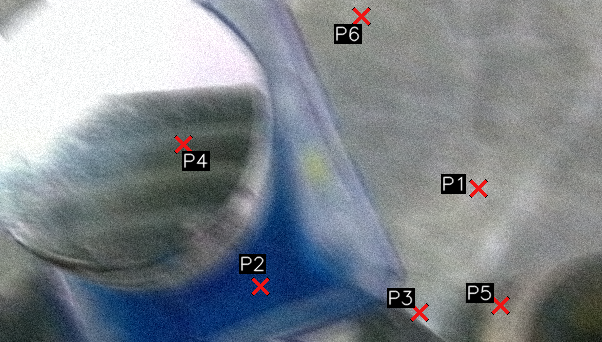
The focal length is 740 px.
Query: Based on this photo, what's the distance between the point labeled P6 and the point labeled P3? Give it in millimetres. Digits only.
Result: 165
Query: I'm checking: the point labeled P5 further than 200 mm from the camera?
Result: Yes
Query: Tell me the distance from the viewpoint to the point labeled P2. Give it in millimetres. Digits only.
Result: 135
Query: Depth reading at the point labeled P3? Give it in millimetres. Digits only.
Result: 388
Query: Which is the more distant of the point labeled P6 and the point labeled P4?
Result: point labeled P6
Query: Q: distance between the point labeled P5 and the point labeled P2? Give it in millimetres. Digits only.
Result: 203
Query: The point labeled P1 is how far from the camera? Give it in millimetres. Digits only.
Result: 405
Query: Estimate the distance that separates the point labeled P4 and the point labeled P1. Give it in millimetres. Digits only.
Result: 321
